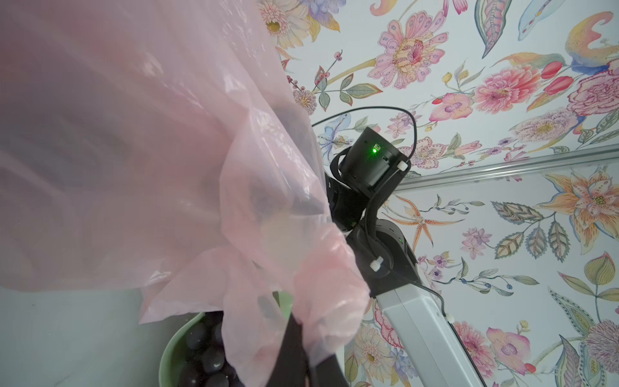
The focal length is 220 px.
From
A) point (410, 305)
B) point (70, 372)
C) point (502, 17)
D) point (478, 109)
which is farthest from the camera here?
point (478, 109)

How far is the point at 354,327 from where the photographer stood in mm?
77

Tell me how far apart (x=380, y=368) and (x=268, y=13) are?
0.90 metres

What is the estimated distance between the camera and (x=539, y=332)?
556mm

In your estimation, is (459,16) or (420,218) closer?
(459,16)

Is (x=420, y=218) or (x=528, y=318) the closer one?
(x=528, y=318)

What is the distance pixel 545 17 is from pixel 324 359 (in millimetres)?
603

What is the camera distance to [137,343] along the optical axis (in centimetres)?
19.8

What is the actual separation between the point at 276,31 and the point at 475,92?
1.523 ft

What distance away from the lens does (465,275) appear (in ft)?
2.18

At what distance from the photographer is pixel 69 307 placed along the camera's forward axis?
16.3 centimetres

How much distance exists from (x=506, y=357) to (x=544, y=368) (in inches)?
2.67

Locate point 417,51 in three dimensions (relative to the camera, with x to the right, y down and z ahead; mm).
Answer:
(222, -256, 434)

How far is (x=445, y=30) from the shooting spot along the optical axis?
1.310 ft

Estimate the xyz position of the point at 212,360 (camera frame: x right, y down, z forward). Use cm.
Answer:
(-7.5, 12.9, 17.3)

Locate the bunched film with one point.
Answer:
[321,287]

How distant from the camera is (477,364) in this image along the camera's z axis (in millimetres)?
582

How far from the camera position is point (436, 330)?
0.23m
